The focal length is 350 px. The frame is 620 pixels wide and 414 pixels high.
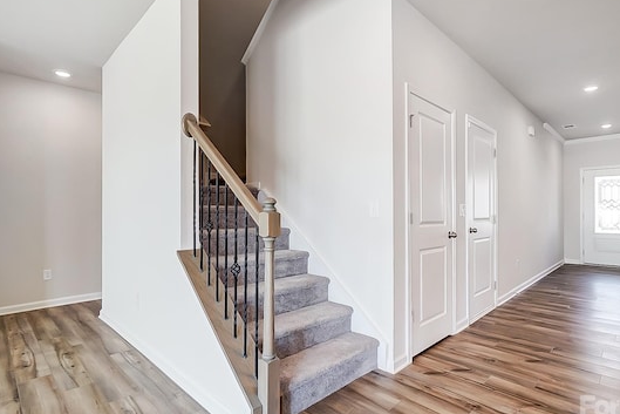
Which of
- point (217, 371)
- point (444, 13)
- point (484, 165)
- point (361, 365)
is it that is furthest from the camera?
point (484, 165)

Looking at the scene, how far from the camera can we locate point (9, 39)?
10.8 ft

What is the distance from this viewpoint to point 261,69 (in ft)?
12.2

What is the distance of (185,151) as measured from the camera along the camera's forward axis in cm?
243

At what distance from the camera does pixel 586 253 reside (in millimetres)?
7081

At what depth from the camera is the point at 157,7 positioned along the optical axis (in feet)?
8.87

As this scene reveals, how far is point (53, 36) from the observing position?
3.22 meters

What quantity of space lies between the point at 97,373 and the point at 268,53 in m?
3.15

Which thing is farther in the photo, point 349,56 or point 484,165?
point 484,165

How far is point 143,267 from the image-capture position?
2.86 meters

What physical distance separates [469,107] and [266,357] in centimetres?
306

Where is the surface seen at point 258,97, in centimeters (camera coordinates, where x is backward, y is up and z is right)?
(-375, 115, -54)

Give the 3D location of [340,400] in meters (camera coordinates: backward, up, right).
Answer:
(-2.09, -1.18, 0.19)

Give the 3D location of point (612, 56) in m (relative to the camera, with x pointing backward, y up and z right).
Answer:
(-3.45, 1.53, 3.09)

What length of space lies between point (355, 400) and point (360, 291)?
31.2 inches

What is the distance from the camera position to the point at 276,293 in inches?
100

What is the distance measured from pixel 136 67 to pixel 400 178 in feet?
7.80

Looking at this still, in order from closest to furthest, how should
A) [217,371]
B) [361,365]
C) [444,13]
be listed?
1. [217,371]
2. [361,365]
3. [444,13]

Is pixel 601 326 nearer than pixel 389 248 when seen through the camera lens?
No

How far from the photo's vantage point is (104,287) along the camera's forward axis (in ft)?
12.1

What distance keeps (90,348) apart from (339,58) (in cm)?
314

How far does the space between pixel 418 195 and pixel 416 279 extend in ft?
2.15

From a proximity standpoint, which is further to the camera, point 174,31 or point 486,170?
point 486,170
